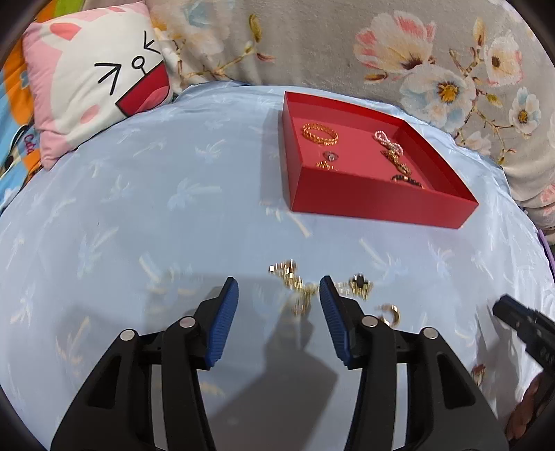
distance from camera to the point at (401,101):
40.2 cm
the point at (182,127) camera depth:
28.1 cm
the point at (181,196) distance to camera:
18.3 cm
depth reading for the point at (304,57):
36.5 cm
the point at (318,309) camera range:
13.1 cm
